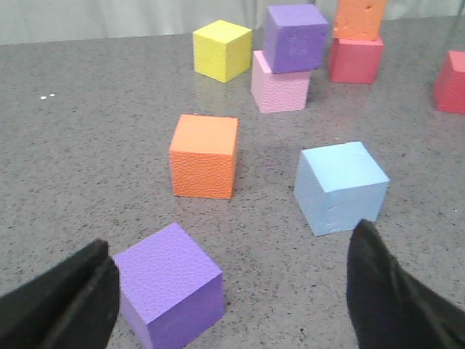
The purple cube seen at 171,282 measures 0.08 m across.
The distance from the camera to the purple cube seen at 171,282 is 0.27 m.
